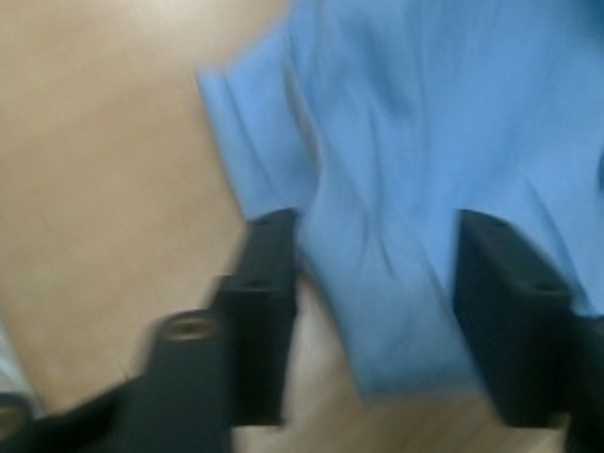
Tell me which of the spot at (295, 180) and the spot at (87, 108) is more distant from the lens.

the spot at (87, 108)

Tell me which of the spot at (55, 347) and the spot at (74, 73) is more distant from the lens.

the spot at (74, 73)

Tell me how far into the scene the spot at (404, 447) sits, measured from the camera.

15.3cm

